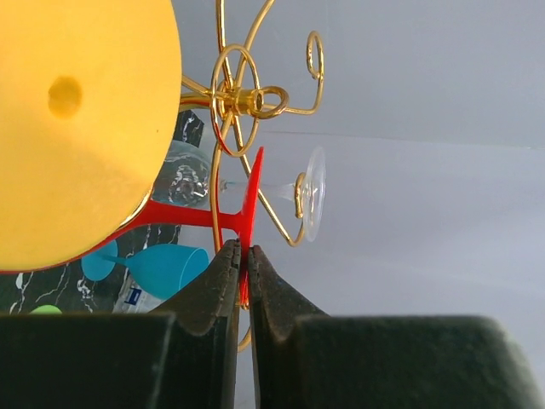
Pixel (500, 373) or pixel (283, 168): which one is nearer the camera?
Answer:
pixel (500, 373)
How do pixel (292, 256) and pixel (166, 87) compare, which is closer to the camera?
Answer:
pixel (166, 87)
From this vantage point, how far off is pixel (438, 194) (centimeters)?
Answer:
roughly 68.4 centimetres
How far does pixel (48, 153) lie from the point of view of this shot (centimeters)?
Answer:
roughly 7.4 centimetres
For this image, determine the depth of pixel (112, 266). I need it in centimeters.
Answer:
roughly 56.8 centimetres
